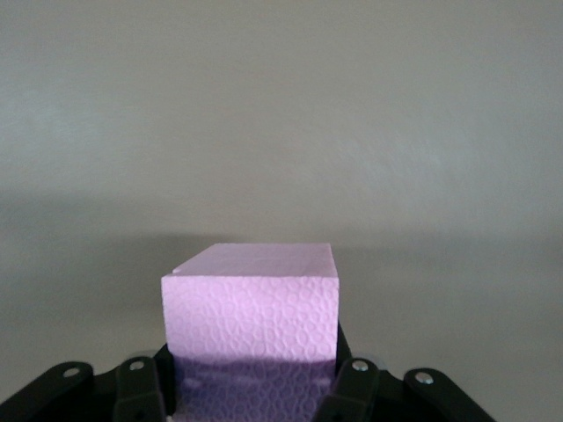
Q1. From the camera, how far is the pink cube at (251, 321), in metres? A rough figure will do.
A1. 0.11 metres

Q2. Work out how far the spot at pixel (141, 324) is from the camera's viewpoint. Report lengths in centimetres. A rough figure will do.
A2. 28 centimetres

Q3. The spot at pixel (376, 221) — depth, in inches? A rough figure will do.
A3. 12 inches

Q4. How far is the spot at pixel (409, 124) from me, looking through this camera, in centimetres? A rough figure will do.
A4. 29 centimetres

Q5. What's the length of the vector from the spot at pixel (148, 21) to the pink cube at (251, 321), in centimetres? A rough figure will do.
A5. 25 centimetres

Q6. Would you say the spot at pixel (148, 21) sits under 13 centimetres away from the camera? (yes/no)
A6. no

